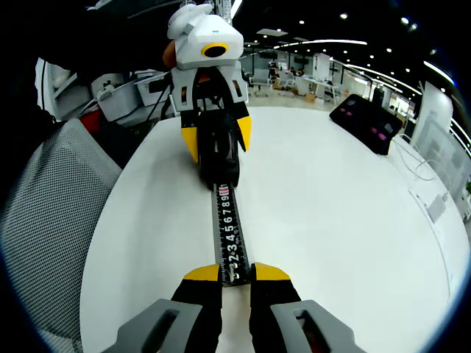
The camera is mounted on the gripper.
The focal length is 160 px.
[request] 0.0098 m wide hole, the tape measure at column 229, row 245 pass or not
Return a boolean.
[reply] False
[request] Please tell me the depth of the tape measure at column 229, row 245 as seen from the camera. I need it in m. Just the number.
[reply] 0.129
